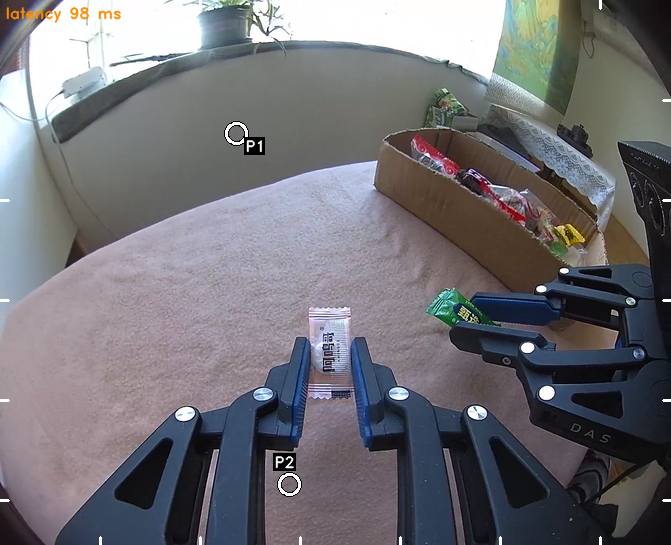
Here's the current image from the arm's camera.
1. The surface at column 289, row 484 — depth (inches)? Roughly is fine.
The estimated depth of the surface at column 289, row 484 from the camera is 4 inches.
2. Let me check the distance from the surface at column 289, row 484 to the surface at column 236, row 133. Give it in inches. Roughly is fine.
The 3D distance between the surface at column 289, row 484 and the surface at column 236, row 133 comes to 26 inches.
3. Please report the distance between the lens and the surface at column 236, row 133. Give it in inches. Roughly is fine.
In camera coordinates, the surface at column 236, row 133 has a depth of 21 inches.
